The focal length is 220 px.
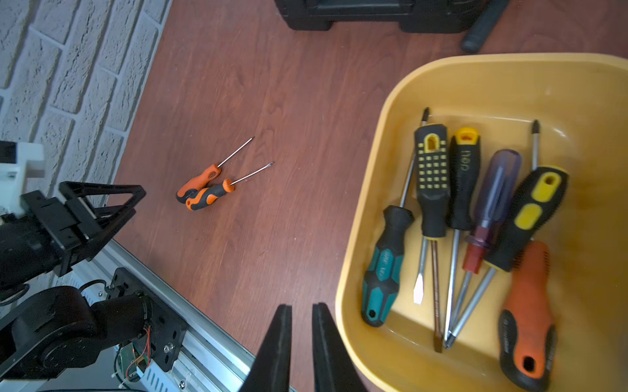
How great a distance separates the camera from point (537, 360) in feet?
0.497

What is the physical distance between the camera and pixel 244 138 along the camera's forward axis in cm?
33.6

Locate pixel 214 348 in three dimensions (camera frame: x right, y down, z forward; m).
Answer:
(-0.125, 0.202, 0.306)

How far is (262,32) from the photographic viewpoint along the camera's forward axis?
1.171 ft

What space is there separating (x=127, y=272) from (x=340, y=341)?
1.582 ft

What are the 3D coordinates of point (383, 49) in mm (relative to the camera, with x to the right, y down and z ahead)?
(97, -163, 268)

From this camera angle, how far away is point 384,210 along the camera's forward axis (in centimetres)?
22.1

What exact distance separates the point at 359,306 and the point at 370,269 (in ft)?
0.121

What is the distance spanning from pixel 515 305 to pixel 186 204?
394 millimetres

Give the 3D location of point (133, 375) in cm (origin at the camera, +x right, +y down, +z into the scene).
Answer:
(-26.2, 26.2, 33.8)

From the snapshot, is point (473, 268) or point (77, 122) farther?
point (77, 122)

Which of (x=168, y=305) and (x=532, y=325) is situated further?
(x=168, y=305)

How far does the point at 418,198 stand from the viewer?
192 mm

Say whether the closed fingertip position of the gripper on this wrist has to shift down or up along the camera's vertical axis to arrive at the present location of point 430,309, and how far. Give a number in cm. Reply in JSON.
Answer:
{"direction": "down", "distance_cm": 5.2}

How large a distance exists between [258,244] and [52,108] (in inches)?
21.40

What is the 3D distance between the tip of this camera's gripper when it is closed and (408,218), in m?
0.150

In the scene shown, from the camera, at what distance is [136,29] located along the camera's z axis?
0.543 metres

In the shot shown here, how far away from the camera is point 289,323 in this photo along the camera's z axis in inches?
3.50

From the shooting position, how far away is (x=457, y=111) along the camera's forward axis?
21.7 centimetres

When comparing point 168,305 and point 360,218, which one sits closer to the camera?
point 360,218

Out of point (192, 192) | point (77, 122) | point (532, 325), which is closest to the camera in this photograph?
point (532, 325)

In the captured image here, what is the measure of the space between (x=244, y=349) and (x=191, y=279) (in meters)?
0.127

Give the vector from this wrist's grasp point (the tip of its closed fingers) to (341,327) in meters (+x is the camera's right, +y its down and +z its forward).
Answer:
(0.029, 0.051, 0.082)

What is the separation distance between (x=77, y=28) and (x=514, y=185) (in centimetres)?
77.8

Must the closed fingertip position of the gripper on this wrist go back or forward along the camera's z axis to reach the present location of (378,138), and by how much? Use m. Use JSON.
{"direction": "forward", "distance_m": 0.093}

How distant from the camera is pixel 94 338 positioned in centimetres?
27.8

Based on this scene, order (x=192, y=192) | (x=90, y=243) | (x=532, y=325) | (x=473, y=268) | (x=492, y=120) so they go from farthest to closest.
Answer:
1. (x=192, y=192)
2. (x=90, y=243)
3. (x=492, y=120)
4. (x=473, y=268)
5. (x=532, y=325)
